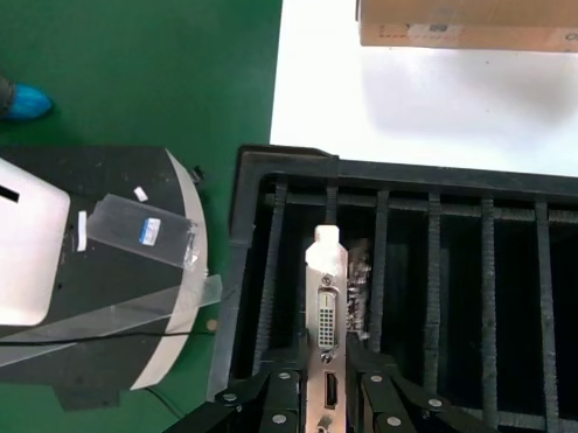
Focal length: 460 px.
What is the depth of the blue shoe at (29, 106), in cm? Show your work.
Actual span ≈ 9.5 cm
Edges: (25, 119), (36, 88)
Span in the image = √((36 − 25)² + (119 − 88)²) = 33 px
Depth = focal length × actual span ÷ span in the image = 460 × 9.5 ÷ 33 = 132.4 cm
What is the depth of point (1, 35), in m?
1.472
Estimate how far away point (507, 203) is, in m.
0.344
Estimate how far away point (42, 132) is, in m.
1.336
